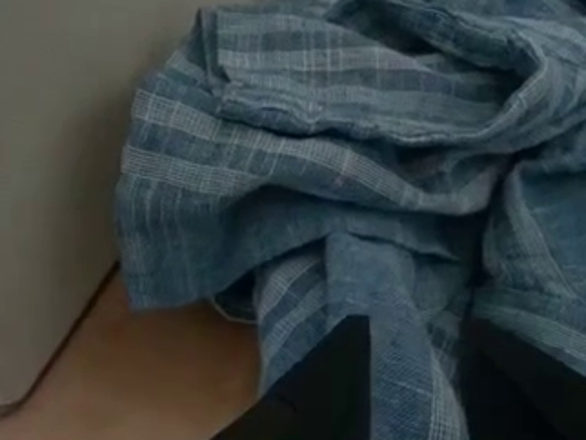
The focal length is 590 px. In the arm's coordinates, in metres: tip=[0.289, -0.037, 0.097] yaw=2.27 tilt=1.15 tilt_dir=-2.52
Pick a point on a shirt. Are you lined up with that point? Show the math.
Shirt: pixel (415, 366)
Where the gripper would land, going straight down: (390, 421)
Error right in the image ≈ 0.005 m
Error up in the image ≈ 0.011 m
Image right, in the arm's axes = (cos(yaw), sin(yaw)) = (cos(2.27), sin(2.27)) = (-0.644, 0.765)
Image up, in the arm's axes = (-sin(yaw), cos(yaw)) = (-0.765, -0.644)
Move = error right · image right + error up · image up = 0.005 · (-0.644, 0.765) + 0.011 · (-0.765, -0.644) = (-0.012, -0.003) m
New position = tip + move = (0.289, -0.037) + (-0.012, -0.003) = (0.277, -0.040) m
Distance to move = √((-0.012)² + (-0.003)²) = 0.012 m
Lined up (within 0.02 m)? 0.012 < 0.02, so yes
